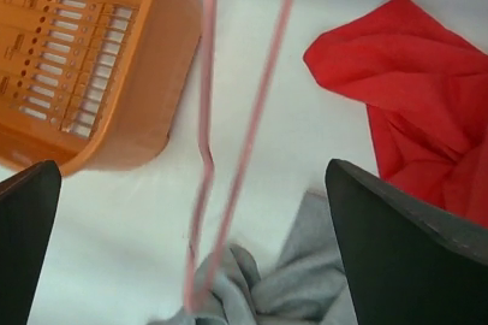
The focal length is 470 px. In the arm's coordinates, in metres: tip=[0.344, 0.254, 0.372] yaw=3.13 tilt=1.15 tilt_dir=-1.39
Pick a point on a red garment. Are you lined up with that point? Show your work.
Red garment: pixel (475, 130)
Spot straight below the gripper: (329, 210)
Offset right in the image ≈ 0.134 m
Offset up in the image ≈ 0.067 m
Image right, in the arm's axes = (cos(yaw), sin(yaw)) = (cos(3.13), sin(3.13)) = (-1.000, 0.012)
Image up, in the arm's axes = (-sin(yaw), cos(yaw)) = (-0.012, -1.000)
Move = offset right × image right + offset up × image up = 0.134 × (-1.000, 0.012) + 0.067 × (-0.012, -1.000) = (-0.135, -0.065) m
Target = tip + move = (0.344, 0.254) + (-0.135, -0.065) = (0.209, 0.189) m
Length of the move = √((-0.135)² + (-0.065)²) = 0.150 m
Lined up (within 0.02 m)? 0.150 ≥ 0.02, so no
